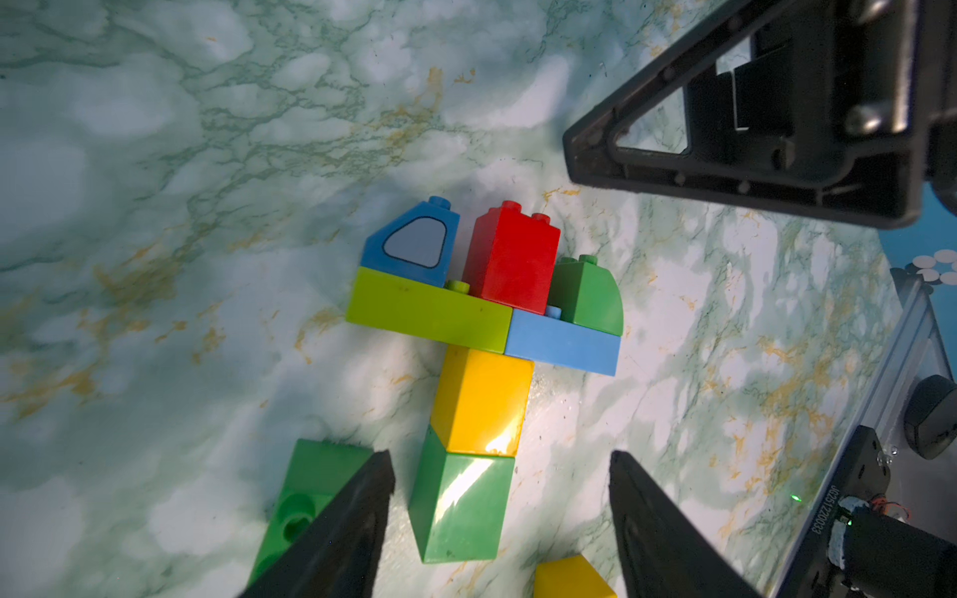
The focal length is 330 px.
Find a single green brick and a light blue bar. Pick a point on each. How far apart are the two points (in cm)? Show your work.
Single green brick: at (311, 496), depth ≈ 10.4 cm
Light blue bar: at (564, 344), depth ≈ 15.9 cm
Offset across the image ≈ 9.7 cm
Depth offset = 15.9 − 10.4 = 5.5 cm
Total distance = √(offset across the image² + depth offset²) = √(9.7² + 5.5²) = 11.2 cm
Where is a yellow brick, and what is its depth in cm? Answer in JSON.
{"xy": [481, 402], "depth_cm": 14.1}
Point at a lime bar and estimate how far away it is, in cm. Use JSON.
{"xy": [425, 311], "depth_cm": 13.1}
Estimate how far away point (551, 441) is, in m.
0.186
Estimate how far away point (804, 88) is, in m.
0.079
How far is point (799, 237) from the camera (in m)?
0.295
